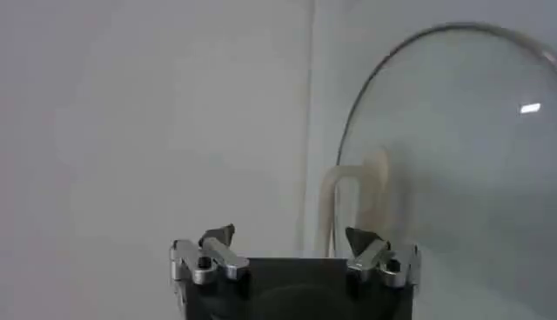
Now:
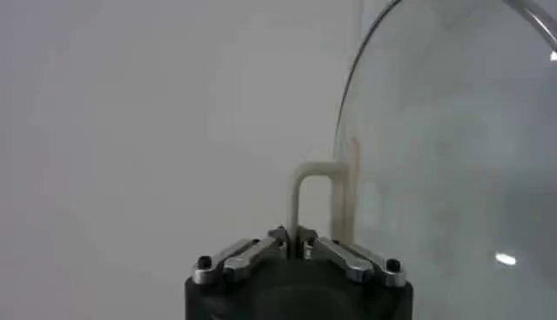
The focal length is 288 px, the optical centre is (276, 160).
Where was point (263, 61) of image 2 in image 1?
[206, 77]
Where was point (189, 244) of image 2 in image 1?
[130, 271]
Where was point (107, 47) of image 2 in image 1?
[30, 59]
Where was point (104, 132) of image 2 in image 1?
[26, 152]
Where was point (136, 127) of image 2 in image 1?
[66, 146]
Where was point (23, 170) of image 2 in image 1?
out of view
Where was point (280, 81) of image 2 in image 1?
[224, 97]
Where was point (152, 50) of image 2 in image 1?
[85, 64]
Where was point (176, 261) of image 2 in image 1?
[115, 290]
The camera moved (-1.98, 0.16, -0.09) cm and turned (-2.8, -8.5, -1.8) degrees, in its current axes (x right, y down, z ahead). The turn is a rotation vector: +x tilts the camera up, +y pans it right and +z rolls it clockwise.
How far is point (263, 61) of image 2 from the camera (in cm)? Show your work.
Same point in image 1: (206, 77)
Lens distortion: small
With the camera's turn undone = (206, 77) rotated by (2.8, 8.5, 1.8) degrees = (252, 62)
Shift in x = 252 - 263 = -11 px
Pixels from centre = 252 - 276 = -24 px
Depth = (focal length × move right - pixels from centre × move ahead) / shift = (288 × (-1.98) - (-24) × (-0.09)) / (-11) = (-570.24 - 2.16) / (-11) = -572.4 / (-11) = 52.0 cm
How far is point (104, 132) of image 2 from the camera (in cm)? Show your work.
Same point in image 1: (26, 152)
Lens distortion: small
With the camera's turn undone = (26, 152) rotated by (2.8, 8.5, 1.8) degrees = (93, 133)
Shift in x = 93 - 104 = -11 px
Pixels from centre = 93 - 276 = -183 px
Depth = (focal length × move right - pixels from centre × move ahead) / shift = (288 × (-1.98) - (-183) × (-0.09)) / (-11) = (-570.24 - 16.47) / (-11) = -586.71 / (-11) = 53.3 cm
